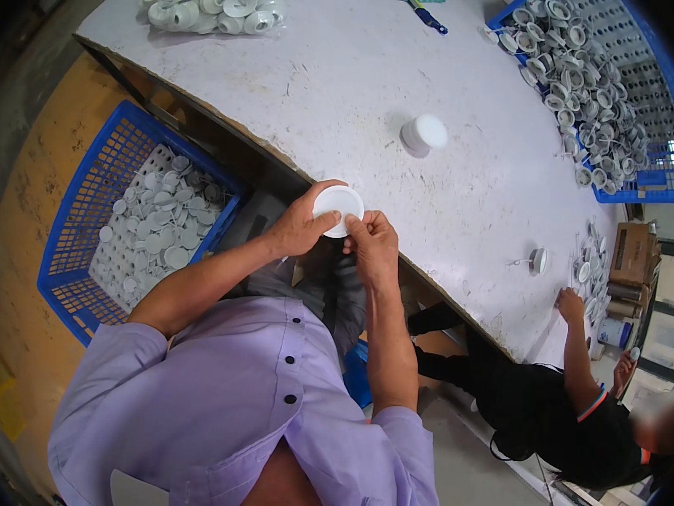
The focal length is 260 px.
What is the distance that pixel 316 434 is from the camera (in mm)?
187

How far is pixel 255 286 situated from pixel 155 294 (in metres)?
0.202

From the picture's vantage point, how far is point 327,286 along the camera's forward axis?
0.553 metres

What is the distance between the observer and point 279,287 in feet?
1.561

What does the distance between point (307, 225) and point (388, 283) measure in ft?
0.435

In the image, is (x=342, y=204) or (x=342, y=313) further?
(x=342, y=313)

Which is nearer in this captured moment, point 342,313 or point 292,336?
point 292,336

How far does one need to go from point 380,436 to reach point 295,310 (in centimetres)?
22.3

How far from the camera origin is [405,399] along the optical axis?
350 mm

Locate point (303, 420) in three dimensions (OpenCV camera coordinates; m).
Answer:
(-0.030, 0.151, 0.197)

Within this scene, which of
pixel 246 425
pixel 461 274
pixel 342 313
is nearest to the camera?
pixel 246 425

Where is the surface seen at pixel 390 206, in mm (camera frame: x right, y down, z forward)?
(89, -78, 420)

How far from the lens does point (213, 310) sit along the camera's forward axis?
35.7cm

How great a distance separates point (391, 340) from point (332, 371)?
98mm

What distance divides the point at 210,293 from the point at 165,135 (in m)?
1.005

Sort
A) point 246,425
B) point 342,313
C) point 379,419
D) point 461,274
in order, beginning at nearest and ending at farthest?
point 246,425, point 379,419, point 461,274, point 342,313

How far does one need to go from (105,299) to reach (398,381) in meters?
1.303

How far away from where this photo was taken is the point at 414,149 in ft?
1.399

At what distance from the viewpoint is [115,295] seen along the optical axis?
87.7 cm

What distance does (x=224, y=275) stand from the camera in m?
0.311

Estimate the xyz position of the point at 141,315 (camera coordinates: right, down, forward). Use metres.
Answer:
(-0.258, 0.080, 0.263)

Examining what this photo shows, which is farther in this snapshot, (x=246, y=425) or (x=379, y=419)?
(x=379, y=419)

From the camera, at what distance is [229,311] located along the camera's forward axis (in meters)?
0.360
